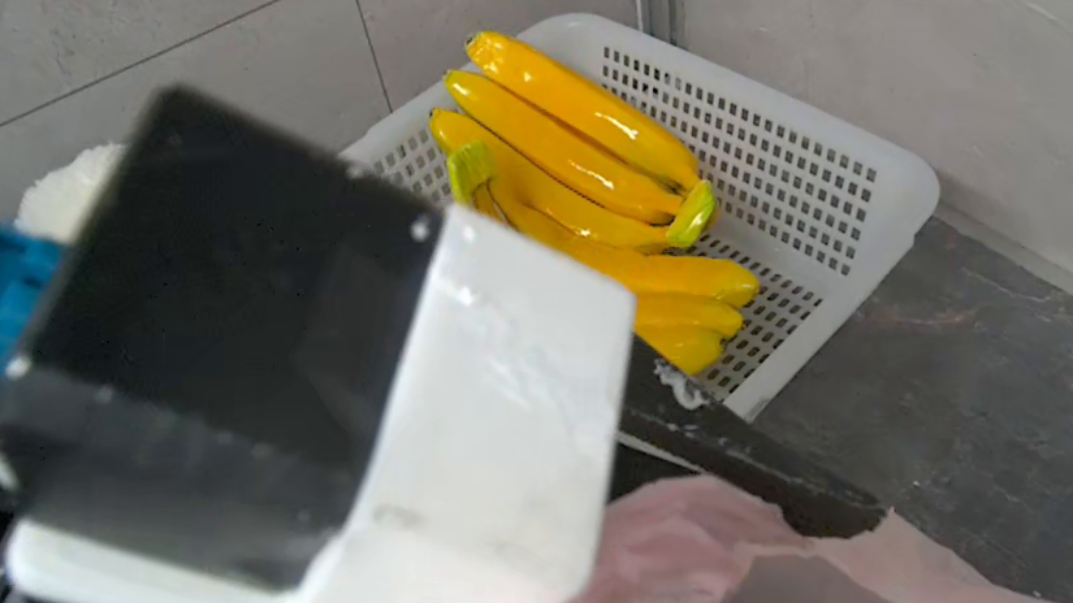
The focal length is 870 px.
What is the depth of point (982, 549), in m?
0.499
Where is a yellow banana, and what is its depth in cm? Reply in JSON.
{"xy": [539, 77], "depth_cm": 61.2}
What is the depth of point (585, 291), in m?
0.079
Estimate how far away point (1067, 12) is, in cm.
54.9
